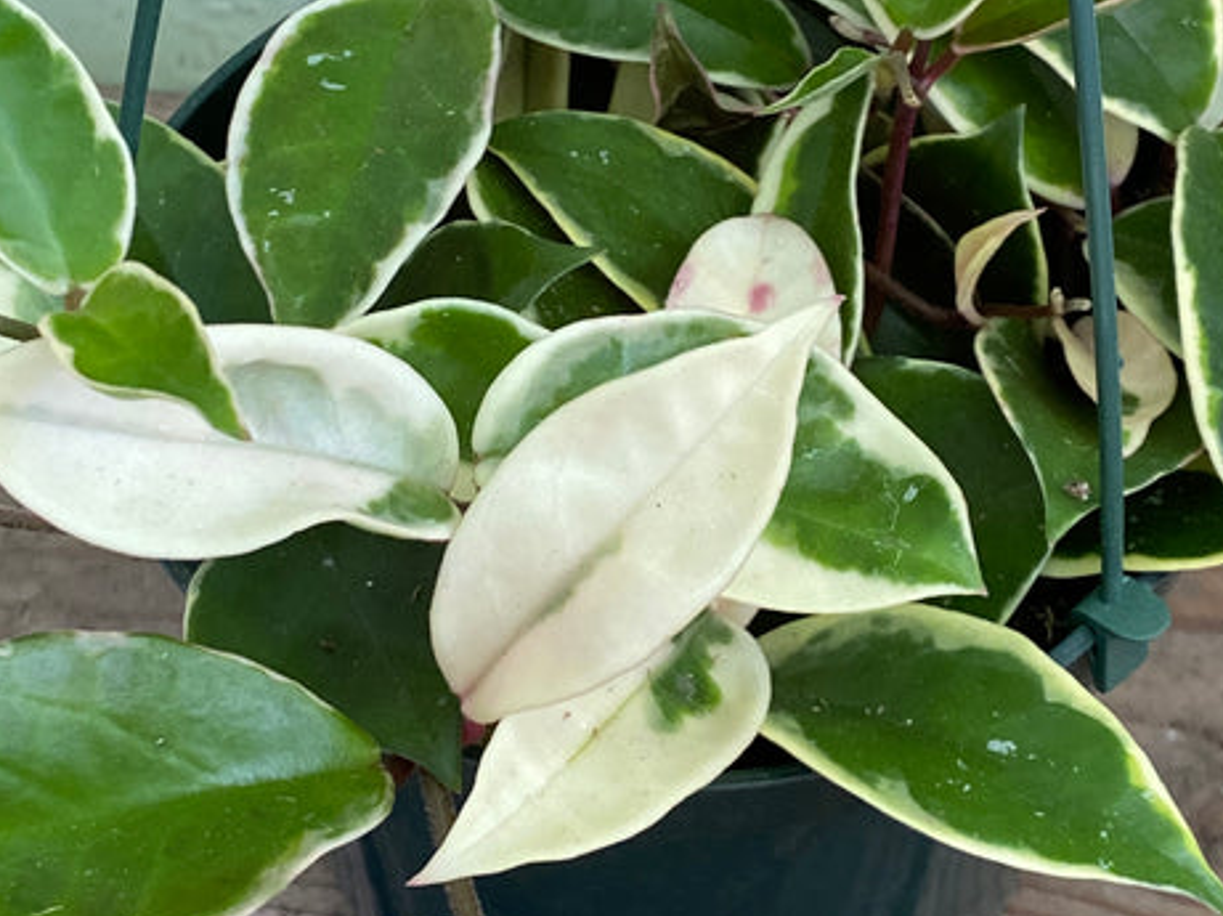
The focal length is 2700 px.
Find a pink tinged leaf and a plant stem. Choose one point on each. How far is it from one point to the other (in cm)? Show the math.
Pink tinged leaf: at (619, 521), depth: about 39.5 cm
Plant stem: at (892, 195), depth: about 50.0 cm
Gap in the image plane: about 7.6 cm
Depth gap = 50.0 - 39.5 = 10.5 cm
Total distance = sqrt(gap in the image plane^2 + depth gap^2) = sqrt(7.6^2 + 10.5^2) = 13.0 cm
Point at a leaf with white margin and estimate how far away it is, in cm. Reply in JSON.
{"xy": [980, 744], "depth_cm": 45.4}
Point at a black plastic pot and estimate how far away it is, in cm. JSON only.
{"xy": [707, 872], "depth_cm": 50.5}
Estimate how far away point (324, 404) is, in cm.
43.6
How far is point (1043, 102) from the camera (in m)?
0.534
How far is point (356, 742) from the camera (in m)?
0.431
